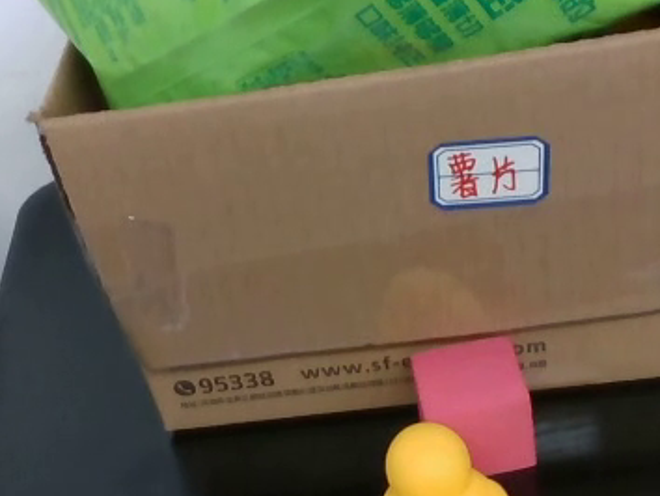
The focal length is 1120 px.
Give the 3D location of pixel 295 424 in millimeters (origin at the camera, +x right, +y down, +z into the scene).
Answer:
(-14, 70, 441)

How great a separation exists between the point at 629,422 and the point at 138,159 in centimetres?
20.1

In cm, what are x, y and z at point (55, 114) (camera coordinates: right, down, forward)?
(-9.0, -4.3, 37.4)

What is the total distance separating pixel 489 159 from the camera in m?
0.36

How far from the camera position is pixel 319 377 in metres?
0.43

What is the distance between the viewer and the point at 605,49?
0.34 metres

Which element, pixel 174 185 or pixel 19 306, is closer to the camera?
pixel 174 185

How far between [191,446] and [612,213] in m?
0.19

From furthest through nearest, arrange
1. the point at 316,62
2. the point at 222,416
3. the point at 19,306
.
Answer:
the point at 19,306, the point at 222,416, the point at 316,62

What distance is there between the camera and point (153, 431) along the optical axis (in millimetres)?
453

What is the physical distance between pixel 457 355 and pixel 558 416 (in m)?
0.05

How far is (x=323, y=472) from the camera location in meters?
0.42

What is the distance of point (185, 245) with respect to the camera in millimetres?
386

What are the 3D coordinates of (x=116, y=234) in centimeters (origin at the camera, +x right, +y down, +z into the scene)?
(-7.2, -0.5, 38.4)

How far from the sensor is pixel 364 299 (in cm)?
39.9

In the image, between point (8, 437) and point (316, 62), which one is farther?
point (8, 437)

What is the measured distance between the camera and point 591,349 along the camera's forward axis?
416mm

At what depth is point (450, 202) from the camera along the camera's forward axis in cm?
37.3

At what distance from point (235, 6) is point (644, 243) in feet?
0.51

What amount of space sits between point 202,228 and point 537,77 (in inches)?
4.75

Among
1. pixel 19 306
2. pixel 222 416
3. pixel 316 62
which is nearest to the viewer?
pixel 316 62

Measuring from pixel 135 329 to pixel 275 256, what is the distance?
0.06 meters
